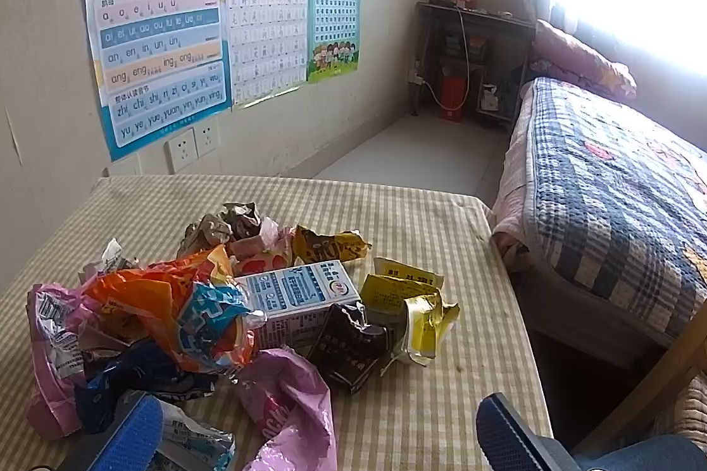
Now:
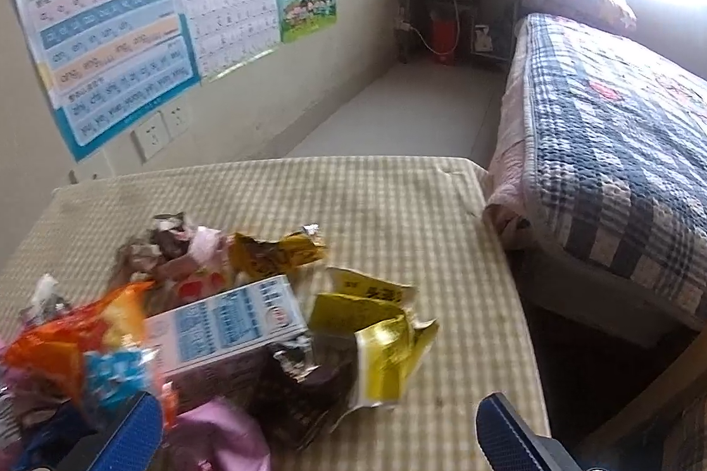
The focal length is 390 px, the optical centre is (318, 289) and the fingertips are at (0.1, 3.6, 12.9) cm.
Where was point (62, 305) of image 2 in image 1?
[126, 267]
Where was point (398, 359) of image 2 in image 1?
[434, 323]
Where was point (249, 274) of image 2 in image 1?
[303, 260]
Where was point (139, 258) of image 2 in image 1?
[215, 232]
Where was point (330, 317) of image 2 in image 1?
[376, 294]
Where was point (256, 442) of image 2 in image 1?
[317, 382]
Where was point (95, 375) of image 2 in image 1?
[202, 300]
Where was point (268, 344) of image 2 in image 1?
[332, 305]
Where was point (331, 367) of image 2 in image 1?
[381, 326]
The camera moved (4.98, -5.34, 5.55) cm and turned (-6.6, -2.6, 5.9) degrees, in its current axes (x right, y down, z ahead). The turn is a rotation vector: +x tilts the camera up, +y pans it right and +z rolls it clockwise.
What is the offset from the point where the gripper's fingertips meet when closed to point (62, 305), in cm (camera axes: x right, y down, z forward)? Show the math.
In image 1: (126, 267)
Lens distortion: too large to triangulate
Estimated depth ~ 27.3 cm
Right of the camera ~ -21.3 cm
Down from the camera ~ 1.3 cm
From the fingertips = (right, down, depth) - fingertips = (-21.3, 1.3, 27.3) - (0.1, 3.6, 12.9) = (-21.4, -2.3, 14.4) cm
If I closed now, would that point be between the fingertips? no
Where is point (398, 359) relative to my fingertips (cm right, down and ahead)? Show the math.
In image 1: (434, 323)
Lens distortion: small
With the camera's turn undone = (434, 323) rotated by (6.6, 2.6, -5.9) degrees = (454, 265)
Disparity in y = 265 - 359 = -94 px
Pixels from centre = 265 - 289 = -24 px
Depth = (focal length * move down - pixels from centre * move ahead) / disparity = (390 * (-5.34) - (-24) * 5.55) / (-94) = (-2082.6 - (-133.2)) / (-94) = -1949.4 / (-94) = 20.7 cm
Right of the camera = (x - centre x) * depth / focal length = (398 - 318) * 20.7 / 390 = 4.2 cm
Down from the camera = (y - centre y) * depth / focal length = (359 - 289) * 20.7 / 390 = 3.7 cm
From the fingertips = (right, down, depth) - fingertips = (4.2, 3.7, 20.7) - (0.1, 3.6, 12.9) = (4.1, 0.1, 7.8) cm
If I closed now, would that point be between the fingertips? no
